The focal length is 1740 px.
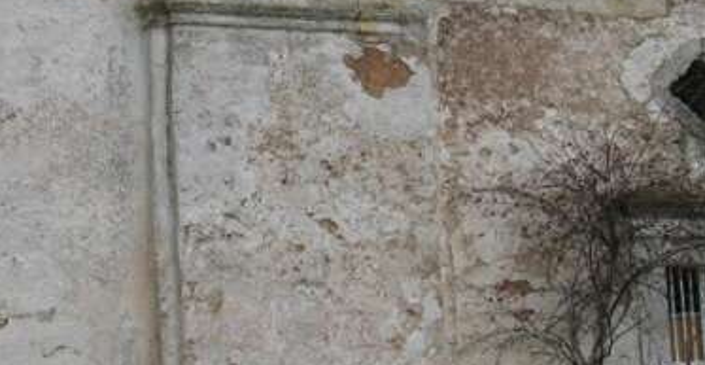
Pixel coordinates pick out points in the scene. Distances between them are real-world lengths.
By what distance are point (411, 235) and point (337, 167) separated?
732mm

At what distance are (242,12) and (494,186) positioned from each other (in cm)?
234

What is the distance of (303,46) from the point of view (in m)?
12.4

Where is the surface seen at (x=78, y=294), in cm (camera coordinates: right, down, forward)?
(-184, 75, 1167)

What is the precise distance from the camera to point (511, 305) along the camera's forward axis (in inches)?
511

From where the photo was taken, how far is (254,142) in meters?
12.2

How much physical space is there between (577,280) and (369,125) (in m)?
2.05

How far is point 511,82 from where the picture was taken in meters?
13.2

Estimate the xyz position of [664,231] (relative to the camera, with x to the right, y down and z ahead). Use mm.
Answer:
(2396, 376, 13393)

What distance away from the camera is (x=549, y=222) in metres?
13.1

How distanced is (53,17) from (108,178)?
117 cm

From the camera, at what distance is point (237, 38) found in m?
12.2

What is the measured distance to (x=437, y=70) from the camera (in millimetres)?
12916

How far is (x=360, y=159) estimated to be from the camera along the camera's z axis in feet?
40.9

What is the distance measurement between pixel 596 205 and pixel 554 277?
63 centimetres

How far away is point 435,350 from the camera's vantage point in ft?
41.0

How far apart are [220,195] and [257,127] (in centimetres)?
57

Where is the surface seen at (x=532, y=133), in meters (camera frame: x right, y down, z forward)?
(1.37, -0.37, 13.22)
